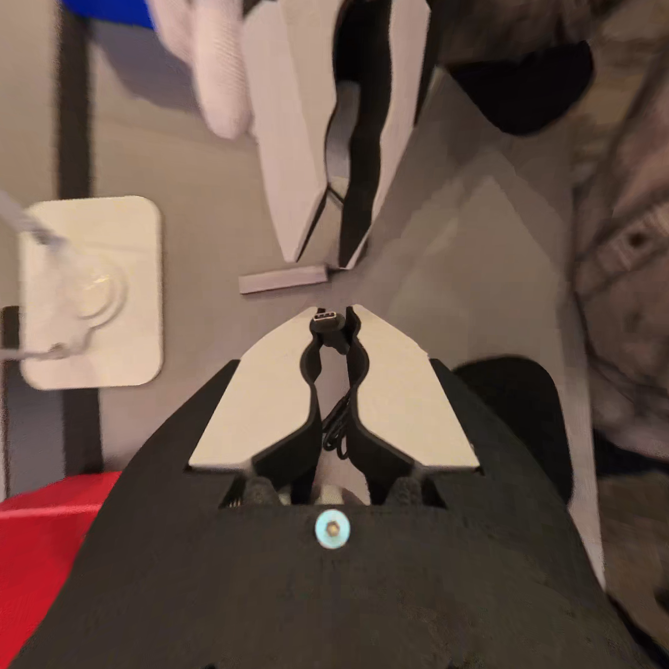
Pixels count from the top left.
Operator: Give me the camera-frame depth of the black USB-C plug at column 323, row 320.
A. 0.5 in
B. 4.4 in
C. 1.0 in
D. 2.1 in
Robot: B
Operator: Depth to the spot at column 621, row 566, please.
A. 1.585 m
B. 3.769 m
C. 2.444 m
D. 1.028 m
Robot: D
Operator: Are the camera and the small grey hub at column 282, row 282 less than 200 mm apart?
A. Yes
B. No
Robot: B
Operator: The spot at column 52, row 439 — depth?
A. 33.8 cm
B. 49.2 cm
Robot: A
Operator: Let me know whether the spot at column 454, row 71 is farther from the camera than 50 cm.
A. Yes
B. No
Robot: B
